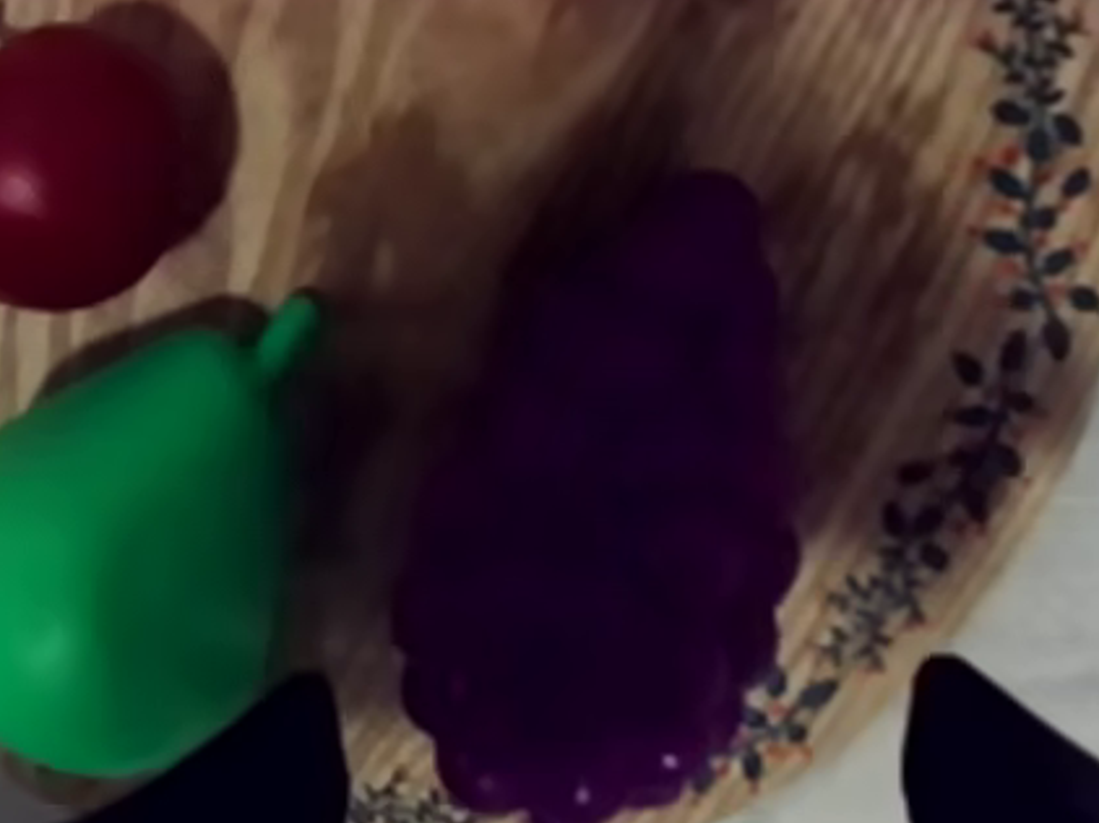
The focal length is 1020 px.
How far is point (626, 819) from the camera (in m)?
0.205
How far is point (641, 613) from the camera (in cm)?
15.0
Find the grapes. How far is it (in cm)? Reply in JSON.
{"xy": [597, 532], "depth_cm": 14.8}
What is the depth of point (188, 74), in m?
0.157
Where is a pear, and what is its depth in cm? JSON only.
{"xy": [113, 584], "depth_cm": 13.2}
